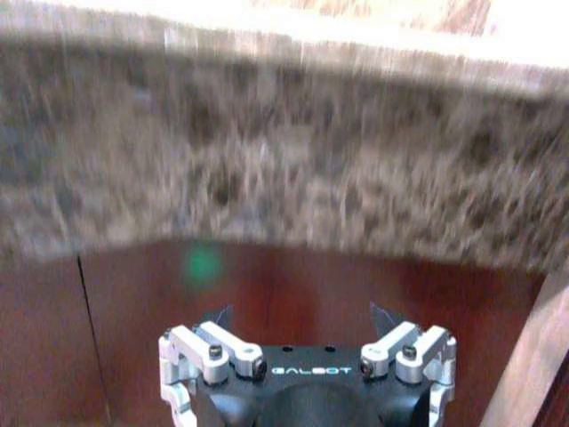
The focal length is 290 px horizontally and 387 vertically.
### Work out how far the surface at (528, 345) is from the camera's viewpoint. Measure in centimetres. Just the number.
50.2

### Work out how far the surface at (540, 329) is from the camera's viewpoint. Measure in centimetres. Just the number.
48.2

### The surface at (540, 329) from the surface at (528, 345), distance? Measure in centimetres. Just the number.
3.4

